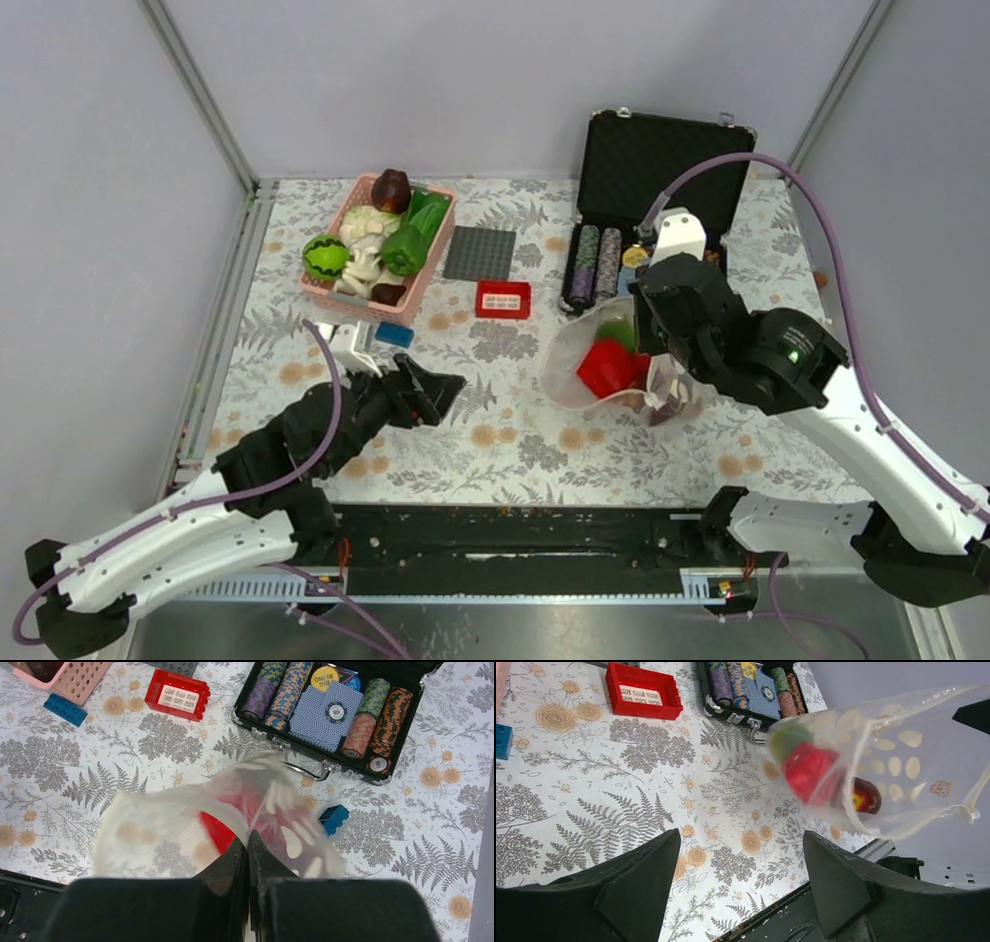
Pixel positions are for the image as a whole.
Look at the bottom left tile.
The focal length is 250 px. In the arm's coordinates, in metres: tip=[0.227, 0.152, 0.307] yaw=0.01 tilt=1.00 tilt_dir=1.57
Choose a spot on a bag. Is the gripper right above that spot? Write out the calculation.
Bag: at (174, 825)
Where the gripper would land: (248, 836)
Error right in the image: about -0.132 m
Error up in the image: about 0.018 m
Image right, in the arm's axes = (cos(yaw), sin(yaw)) = (cos(0.01), sin(0.01)) = (1.000, 0.010)
Image up, in the arm's axes = (-sin(yaw), cos(yaw)) = (-0.010, 1.000)
Move = error right * image right + error up * image up = -0.132 * (1.000, 0.010) + 0.018 * (-0.010, 1.000) = (-0.132, 0.017) m
Target = tip + move = (0.227, 0.152) + (-0.132, 0.017) = (0.095, 0.169) m
Length of the move = sqrt((-0.132)^2 + 0.017^2) = 0.133 m
Lined up (within 0.02 m)? 0.133 >= 0.02, so no
